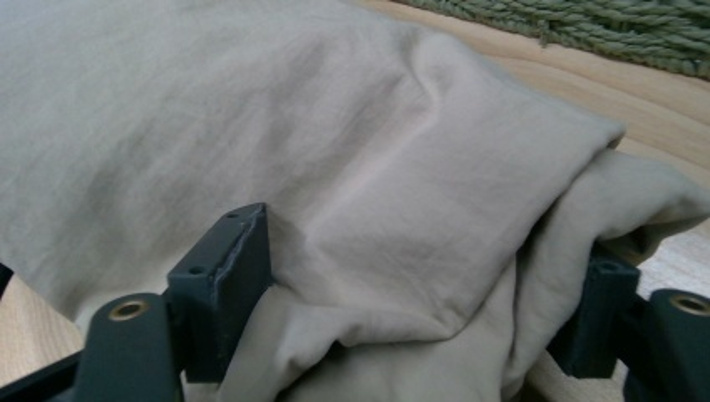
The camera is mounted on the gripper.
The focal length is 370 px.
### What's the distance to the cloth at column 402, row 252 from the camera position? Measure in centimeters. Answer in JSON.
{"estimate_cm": 8.4}

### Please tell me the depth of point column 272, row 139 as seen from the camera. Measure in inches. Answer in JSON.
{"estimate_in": 4.0}

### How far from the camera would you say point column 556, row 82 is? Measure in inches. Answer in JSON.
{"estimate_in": 5.2}

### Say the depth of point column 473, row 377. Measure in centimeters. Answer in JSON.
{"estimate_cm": 7.3}

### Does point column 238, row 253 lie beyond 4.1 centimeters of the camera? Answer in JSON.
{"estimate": true}

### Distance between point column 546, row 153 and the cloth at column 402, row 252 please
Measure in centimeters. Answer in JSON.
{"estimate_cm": 4.0}

